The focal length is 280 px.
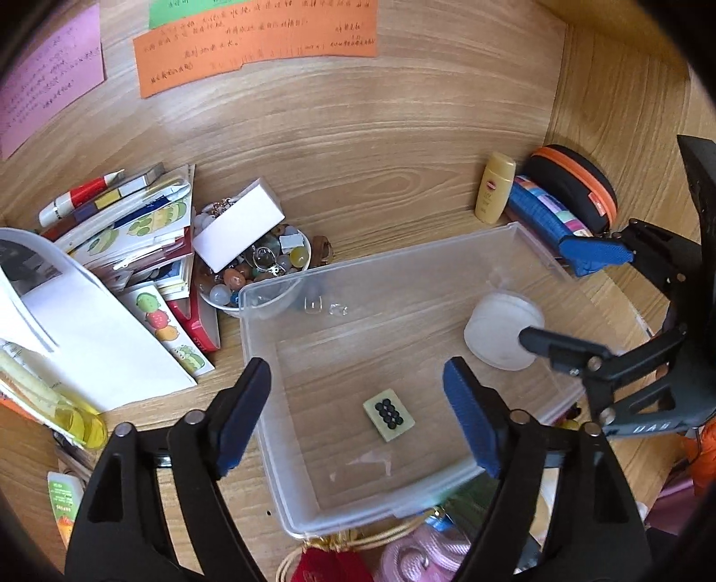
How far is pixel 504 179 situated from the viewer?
29.9 cm

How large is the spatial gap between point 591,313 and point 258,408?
37.1 centimetres

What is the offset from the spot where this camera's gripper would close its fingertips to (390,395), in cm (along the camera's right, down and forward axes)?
(2.4, 4.2, 5.7)

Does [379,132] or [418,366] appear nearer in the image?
[418,366]

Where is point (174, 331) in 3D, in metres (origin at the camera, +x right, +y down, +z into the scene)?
(-0.135, 0.032, 0.168)

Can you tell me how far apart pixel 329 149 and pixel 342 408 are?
234mm

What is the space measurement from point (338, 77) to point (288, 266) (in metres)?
0.178

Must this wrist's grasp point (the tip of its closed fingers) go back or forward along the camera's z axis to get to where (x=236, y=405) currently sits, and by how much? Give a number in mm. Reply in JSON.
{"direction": "back", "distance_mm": 52}

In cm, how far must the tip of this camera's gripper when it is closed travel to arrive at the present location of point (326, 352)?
10.6

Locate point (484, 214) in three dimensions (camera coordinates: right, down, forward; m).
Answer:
(0.182, -0.106, 0.353)

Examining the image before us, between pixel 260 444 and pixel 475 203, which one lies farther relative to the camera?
pixel 475 203

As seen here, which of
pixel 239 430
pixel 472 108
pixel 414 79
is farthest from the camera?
pixel 472 108

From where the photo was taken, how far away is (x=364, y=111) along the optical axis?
22.7 cm

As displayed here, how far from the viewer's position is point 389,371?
0.724 ft

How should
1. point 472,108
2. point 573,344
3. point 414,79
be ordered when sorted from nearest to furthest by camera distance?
1. point 573,344
2. point 414,79
3. point 472,108

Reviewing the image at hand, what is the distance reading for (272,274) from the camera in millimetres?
210

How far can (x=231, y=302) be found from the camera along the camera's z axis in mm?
201

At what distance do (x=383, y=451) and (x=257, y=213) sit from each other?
7.77 inches

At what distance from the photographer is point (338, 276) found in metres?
0.204

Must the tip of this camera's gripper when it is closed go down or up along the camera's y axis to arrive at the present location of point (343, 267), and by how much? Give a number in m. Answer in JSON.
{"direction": "up", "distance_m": 0.050}

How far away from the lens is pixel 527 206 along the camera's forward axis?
302mm

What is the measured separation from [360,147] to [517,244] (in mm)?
186

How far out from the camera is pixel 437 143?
283 millimetres

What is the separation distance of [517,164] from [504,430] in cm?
43.2

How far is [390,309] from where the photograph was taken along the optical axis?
0.258m

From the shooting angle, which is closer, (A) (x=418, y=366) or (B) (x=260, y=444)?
(B) (x=260, y=444)

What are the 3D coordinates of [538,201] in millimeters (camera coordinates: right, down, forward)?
(239, -116, 292)
